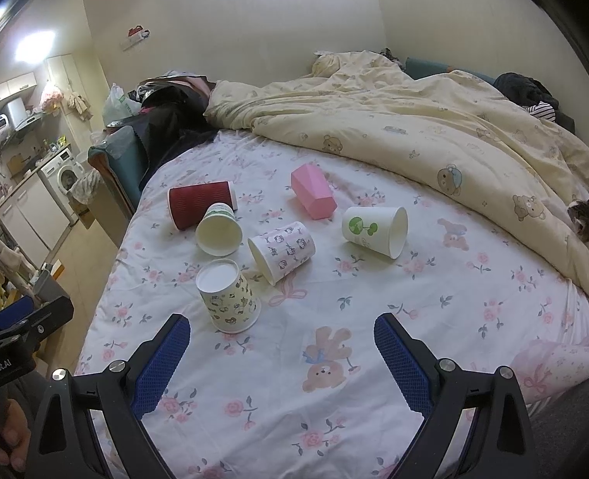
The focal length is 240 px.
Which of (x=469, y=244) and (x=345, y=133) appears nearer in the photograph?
(x=469, y=244)

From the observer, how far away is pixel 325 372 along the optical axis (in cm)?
21.6

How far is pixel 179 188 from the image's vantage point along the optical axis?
1.350ft

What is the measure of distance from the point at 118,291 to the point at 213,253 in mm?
191

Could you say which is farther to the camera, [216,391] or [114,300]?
[114,300]

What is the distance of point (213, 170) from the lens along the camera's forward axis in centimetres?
59.0

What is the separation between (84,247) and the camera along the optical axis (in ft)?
4.590

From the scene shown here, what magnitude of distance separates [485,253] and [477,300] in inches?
3.49

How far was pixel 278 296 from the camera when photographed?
30.1 centimetres

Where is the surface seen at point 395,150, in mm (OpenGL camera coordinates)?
(198, 174, -411)

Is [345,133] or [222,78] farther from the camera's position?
[222,78]

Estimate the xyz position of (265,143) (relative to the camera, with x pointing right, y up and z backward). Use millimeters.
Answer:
(-88, 298, -692)

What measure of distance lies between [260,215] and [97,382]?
40.2 centimetres

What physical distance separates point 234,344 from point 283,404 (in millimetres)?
96

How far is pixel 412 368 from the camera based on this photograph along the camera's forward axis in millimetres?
70

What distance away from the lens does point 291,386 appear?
21.0 centimetres

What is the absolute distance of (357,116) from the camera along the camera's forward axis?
0.534 metres

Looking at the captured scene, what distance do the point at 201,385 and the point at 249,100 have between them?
93.8 centimetres

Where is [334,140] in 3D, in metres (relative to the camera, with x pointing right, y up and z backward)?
(0.095, 0.230, -0.515)

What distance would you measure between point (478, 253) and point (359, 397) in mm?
261

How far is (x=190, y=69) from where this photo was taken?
1.176m

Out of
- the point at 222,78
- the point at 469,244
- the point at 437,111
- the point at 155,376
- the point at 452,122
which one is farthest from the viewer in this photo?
the point at 222,78

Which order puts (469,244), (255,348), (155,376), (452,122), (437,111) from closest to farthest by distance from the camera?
(155,376)
(255,348)
(469,244)
(452,122)
(437,111)
